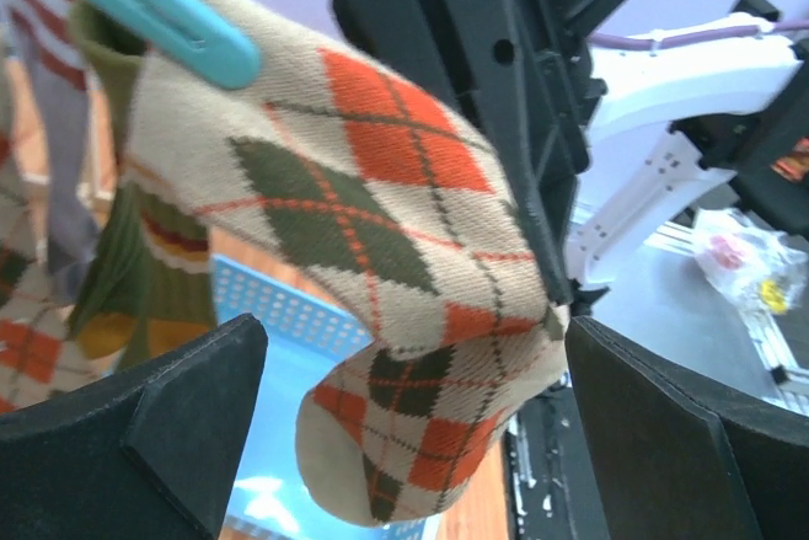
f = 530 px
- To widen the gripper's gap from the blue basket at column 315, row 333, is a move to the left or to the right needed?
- right
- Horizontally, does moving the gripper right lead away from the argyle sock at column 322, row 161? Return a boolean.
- true
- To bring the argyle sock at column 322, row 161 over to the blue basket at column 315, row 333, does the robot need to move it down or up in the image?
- down
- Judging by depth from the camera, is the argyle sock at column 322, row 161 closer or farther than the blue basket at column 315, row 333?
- closer
